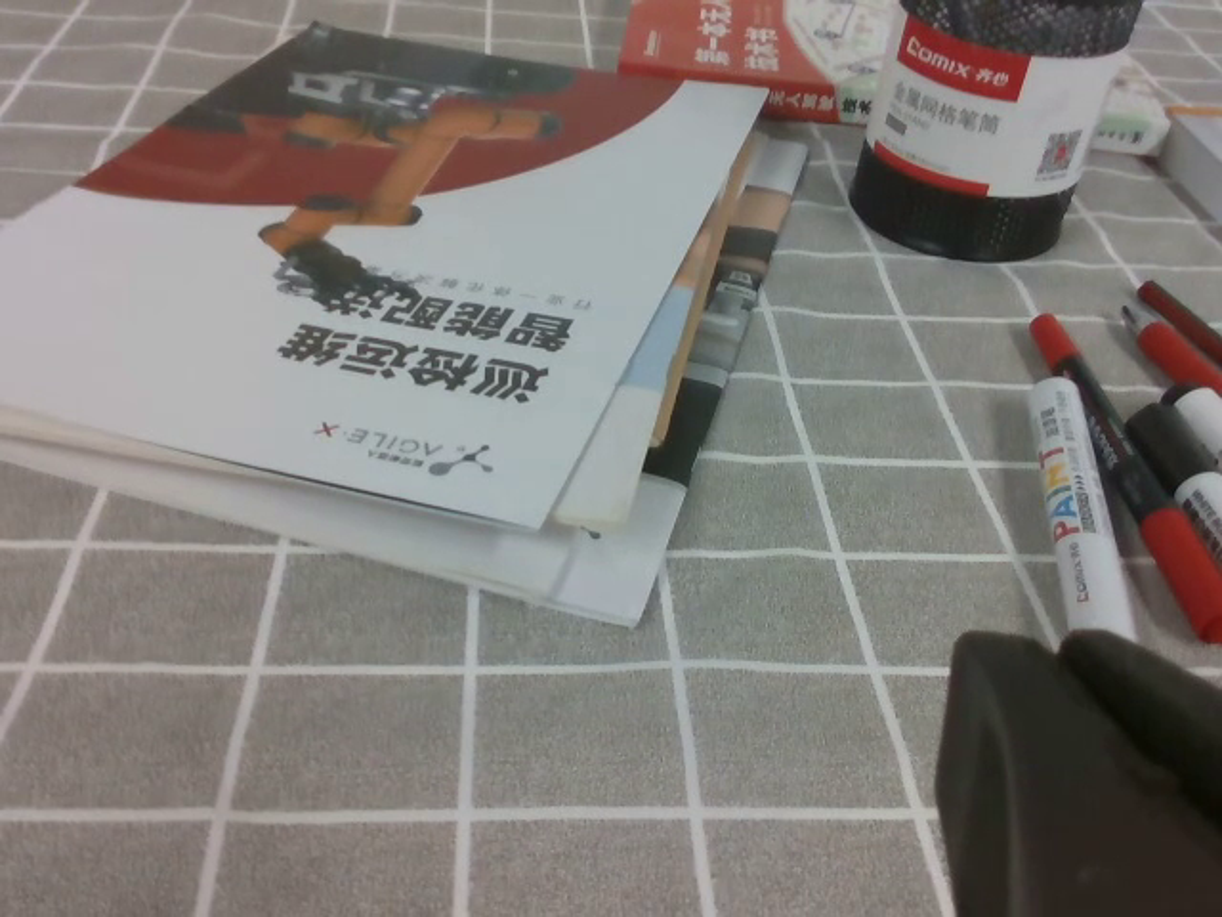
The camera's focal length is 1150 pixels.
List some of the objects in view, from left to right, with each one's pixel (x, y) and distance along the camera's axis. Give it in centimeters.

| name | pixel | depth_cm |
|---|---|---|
| magazine | [358, 262] | 37.3 |
| magazine | [598, 495] | 28.6 |
| magazine | [610, 575] | 29.0 |
| magazine | [818, 60] | 54.1 |
| black mesh pen holder | [917, 213] | 43.4 |
| white paint marker | [1095, 593] | 28.4 |
| red and black marker | [1150, 293] | 41.9 |
| red and black marker | [1159, 341] | 38.8 |
| red and black marker | [1186, 564] | 30.0 |
| magazine | [1192, 151] | 50.0 |
| white paint marker | [1200, 409] | 34.6 |

